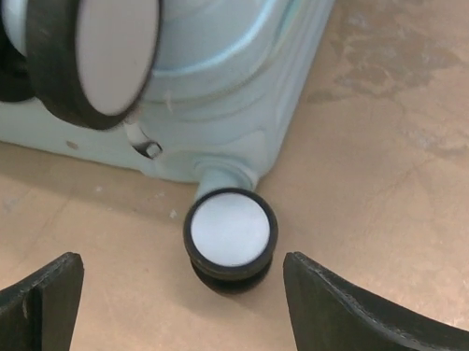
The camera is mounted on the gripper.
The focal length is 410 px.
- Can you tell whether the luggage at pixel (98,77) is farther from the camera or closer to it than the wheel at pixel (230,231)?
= closer
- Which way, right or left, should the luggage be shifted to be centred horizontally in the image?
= right
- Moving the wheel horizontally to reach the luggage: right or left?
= left
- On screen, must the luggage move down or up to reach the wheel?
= down
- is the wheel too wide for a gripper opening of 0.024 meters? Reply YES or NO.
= YES
